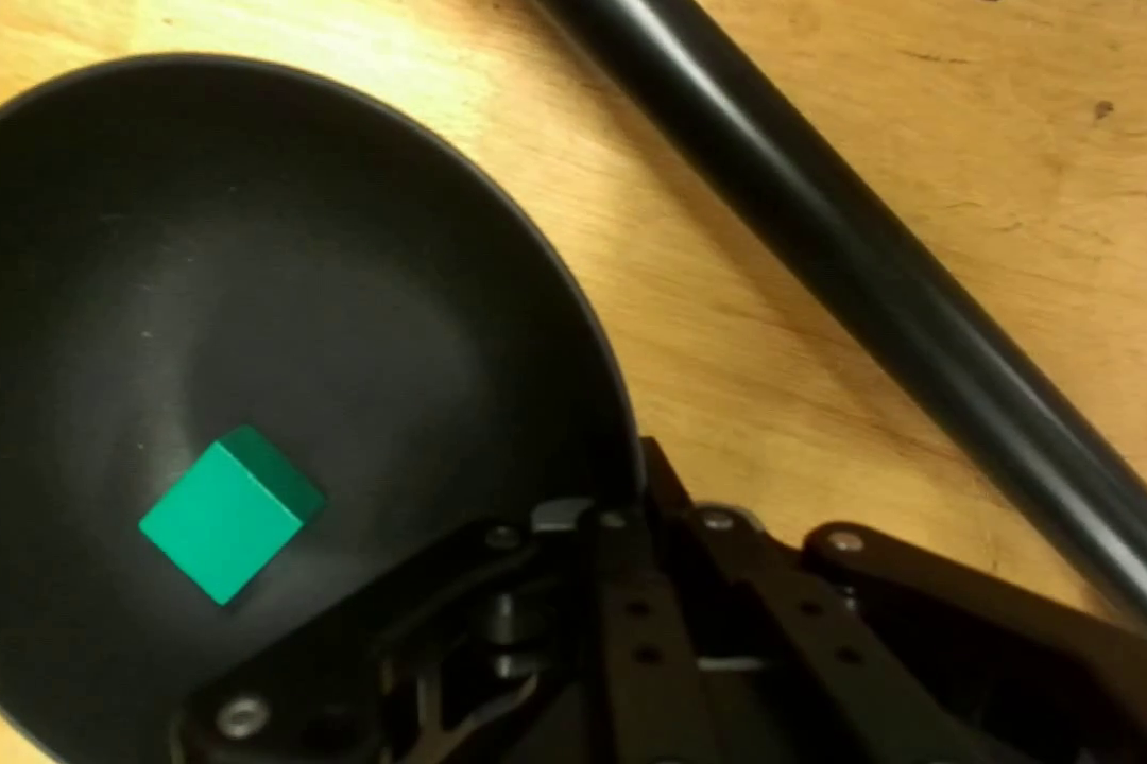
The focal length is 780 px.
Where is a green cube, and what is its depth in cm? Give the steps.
Pixel: (228, 516)
Edge pixels: (178, 565), (285, 458)
Apparent size = sqrt((285 - 178)**2 + (565 - 458)**2) = 151 px
True size ~ 3.7 cm
Distance = focal length * true size / apparent size = 780 * 3.7 / 151 = 19.1 cm
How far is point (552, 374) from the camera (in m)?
0.17
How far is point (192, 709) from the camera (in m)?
0.09
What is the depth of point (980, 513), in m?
0.24
